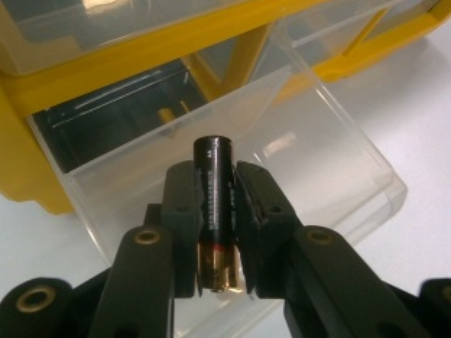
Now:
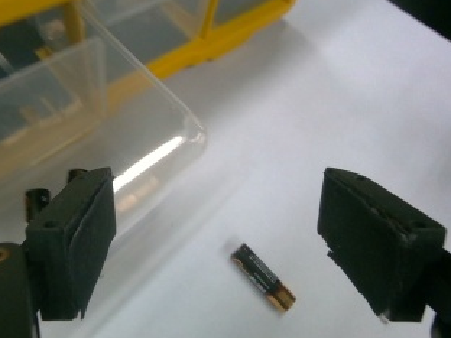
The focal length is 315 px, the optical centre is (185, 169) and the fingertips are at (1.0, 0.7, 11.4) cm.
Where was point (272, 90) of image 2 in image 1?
[405, 118]
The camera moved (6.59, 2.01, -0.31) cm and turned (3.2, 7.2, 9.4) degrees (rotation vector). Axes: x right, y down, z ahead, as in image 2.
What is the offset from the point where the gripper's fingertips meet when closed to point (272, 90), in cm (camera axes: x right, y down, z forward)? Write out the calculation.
Same point in image 1: (405, 118)
Lens distortion: small
Without the rotation = (405, 118) rotated by (-3.2, -7.2, -9.4) degrees = (340, 110)
Shift in x = 340 - 272 = 68 px
Pixels from centre = 340 - 185 = 155 px
Depth = (focal length * move right - pixels from centre * move ahead) / shift = (315 * 6.59 - 155 * (-0.31)) / 68 = (2075.85 - (-48.05)) / 68 = 2123.9 / 68 = 31.2 cm
Right of the camera = (x - centre x) * depth / focal length = (272 - 185) * 31.2 / 315 = 8.6 cm
Down from the camera = (y - centre y) * depth / focal length = (90 - 169) * 31.2 / 315 = -7.8 cm
Offset = (right, down, depth) - fingertips = (8.6, -7.8, 31.2) - (1.0, 0.7, 11.4) = (7.6, -8.5, 19.8) cm
Between the fingers? no
